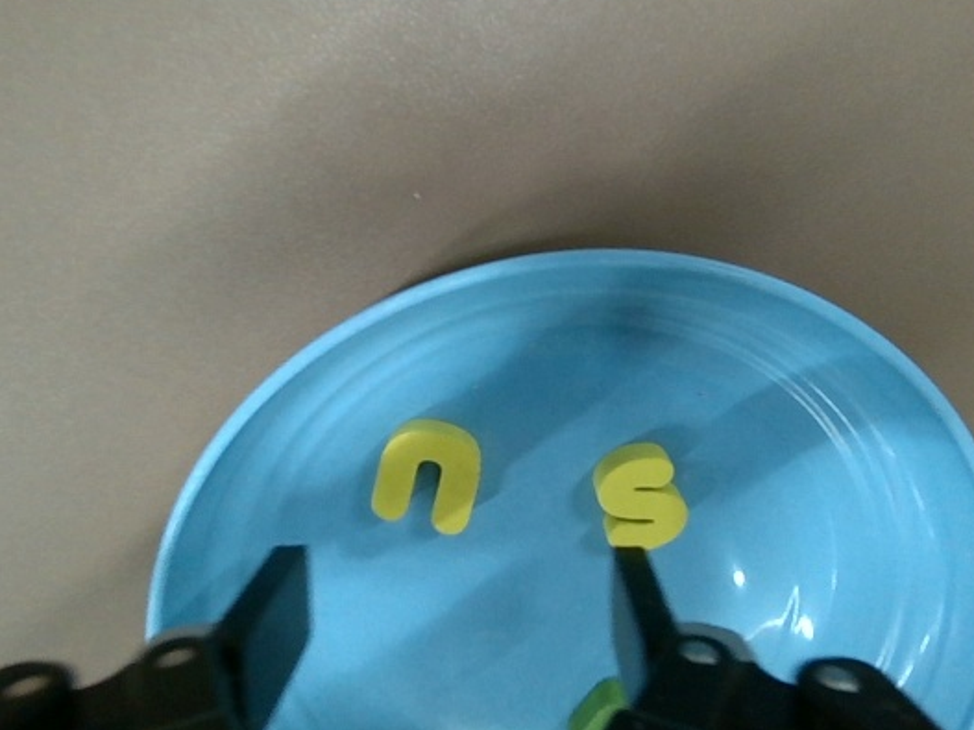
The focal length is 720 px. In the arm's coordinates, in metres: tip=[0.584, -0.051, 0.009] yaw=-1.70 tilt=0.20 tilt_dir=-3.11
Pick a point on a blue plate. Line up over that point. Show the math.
Blue plate: at (832, 411)
Going straight down, the gripper lands at: (460, 549)
Gap right in the image ~ 0.086 m
Gap up in the image ~ 0.036 m
Image right, in the arm's axes = (cos(yaw), sin(yaw)) = (cos(-1.70), sin(-1.70)) = (-0.129, -0.992)
Image up, in the arm's axes = (-sin(yaw), cos(yaw)) = (0.992, -0.129)
Move = gap right * image right + gap up * image up = 0.086 * (-0.129, -0.992) + 0.036 * (0.992, -0.129) = (0.025, -0.090) m
New position = tip + move = (0.584, -0.051) + (0.025, -0.090) = (0.609, -0.141) m
Length of the move = sqrt(0.025**2 + (-0.090)**2) = 0.093 m
Lined up before the move (within 0.02 m)? 0.093 >= 0.02, so no
